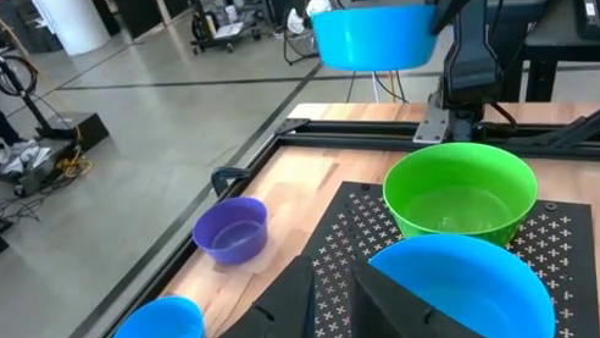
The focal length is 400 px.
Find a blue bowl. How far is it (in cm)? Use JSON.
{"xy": [466, 276], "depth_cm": 28.5}
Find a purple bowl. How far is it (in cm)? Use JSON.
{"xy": [229, 228], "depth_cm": 65.3}
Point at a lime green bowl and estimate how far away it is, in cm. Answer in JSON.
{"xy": [460, 186], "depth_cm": 37.5}
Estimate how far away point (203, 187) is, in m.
2.419
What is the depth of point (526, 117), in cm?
69.5
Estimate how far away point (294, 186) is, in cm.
71.6
